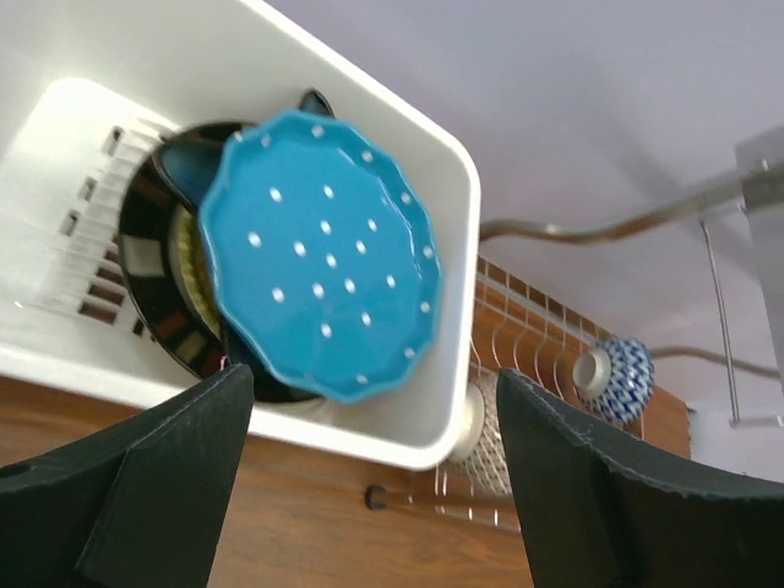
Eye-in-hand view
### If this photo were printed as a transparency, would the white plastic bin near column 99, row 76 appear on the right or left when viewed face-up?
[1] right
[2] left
2

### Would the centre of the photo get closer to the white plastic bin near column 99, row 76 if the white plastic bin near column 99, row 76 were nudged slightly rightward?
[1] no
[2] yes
2

